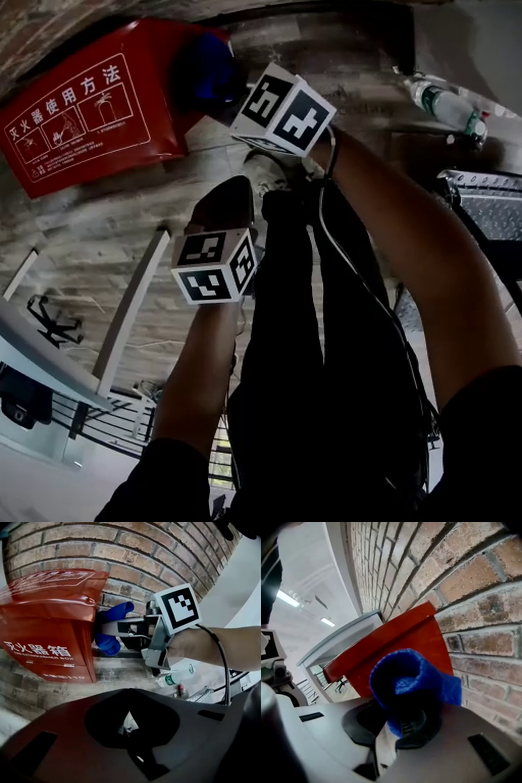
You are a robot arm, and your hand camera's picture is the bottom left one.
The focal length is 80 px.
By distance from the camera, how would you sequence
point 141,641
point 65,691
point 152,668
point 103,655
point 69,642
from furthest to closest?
point 152,668
point 103,655
point 65,691
point 141,641
point 69,642

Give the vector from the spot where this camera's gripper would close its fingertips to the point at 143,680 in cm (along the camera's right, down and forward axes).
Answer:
(10.1, 18.5, 50.9)

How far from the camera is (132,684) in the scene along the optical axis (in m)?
0.574

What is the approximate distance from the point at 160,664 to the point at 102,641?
143mm

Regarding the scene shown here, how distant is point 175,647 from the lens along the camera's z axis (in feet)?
0.471

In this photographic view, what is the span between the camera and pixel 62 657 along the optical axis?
0.156 metres

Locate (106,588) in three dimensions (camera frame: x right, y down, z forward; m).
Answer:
(-0.089, -0.237, 0.227)

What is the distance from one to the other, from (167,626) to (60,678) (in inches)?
19.70

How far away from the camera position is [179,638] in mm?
129

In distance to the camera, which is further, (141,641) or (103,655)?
(103,655)

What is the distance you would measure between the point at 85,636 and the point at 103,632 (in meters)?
0.047

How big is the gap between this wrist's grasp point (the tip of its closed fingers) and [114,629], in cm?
11.0

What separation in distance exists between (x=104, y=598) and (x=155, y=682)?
706mm

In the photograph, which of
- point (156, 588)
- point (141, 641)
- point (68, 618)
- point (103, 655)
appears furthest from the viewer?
point (103, 655)

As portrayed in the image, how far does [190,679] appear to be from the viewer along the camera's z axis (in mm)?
828

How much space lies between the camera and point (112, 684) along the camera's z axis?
0.519m

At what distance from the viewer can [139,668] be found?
66.8 centimetres

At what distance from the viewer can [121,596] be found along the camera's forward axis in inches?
10.44

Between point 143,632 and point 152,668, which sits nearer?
point 143,632

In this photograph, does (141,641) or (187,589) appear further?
(141,641)

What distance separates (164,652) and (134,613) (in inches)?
10.46

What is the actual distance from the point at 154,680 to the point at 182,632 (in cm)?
61.8

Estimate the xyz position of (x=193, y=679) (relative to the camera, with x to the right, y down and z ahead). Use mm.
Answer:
(863, 370, 857)

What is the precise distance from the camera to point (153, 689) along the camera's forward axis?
1.978 feet

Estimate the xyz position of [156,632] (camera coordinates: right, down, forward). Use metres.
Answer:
(0.042, -0.032, 0.116)

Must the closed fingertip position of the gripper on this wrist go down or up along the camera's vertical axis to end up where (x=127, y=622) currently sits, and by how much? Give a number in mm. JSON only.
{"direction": "up", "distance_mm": 104}

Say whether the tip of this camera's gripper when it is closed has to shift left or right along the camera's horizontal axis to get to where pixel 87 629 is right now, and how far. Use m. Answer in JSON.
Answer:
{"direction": "left", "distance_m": 0.074}
